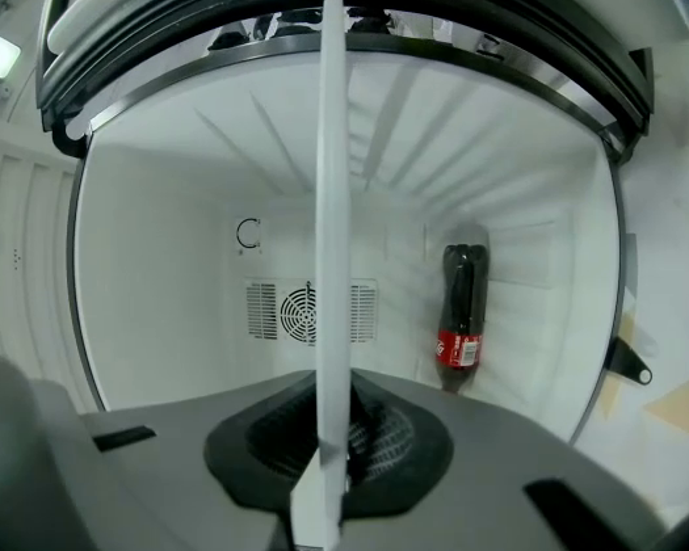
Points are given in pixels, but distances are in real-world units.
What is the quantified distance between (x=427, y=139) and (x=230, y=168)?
0.180 m

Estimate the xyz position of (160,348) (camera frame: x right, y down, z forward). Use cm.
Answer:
(-19.0, 7.7, 15.3)

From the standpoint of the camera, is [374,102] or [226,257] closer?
[374,102]

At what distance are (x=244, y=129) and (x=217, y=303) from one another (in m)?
0.237

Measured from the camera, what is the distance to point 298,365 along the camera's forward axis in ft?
0.956

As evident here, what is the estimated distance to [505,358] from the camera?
0.646 feet

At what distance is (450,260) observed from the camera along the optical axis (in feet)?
0.826

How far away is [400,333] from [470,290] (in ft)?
0.384

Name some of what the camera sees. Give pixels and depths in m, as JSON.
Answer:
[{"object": "white shelf", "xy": [331, 188], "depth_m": 0.073}]

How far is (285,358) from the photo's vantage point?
291 millimetres

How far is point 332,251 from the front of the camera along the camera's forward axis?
7.5 cm

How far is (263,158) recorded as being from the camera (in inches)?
6.02

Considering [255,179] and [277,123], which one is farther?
[255,179]

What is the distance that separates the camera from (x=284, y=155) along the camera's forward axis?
15.3cm

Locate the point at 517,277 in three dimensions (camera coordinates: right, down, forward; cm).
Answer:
(20.0, 0.3, 19.1)

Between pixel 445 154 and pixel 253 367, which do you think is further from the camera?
pixel 253 367

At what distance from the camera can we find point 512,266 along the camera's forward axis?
19.8 centimetres

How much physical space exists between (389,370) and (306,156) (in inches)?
12.11
